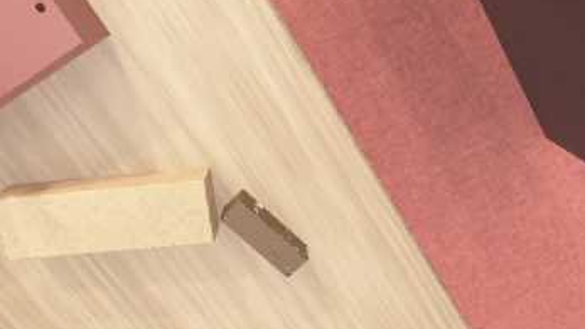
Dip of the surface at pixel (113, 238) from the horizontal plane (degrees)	0
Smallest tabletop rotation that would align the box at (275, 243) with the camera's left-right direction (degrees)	45
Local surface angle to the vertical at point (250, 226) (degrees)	90
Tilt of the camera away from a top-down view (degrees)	19
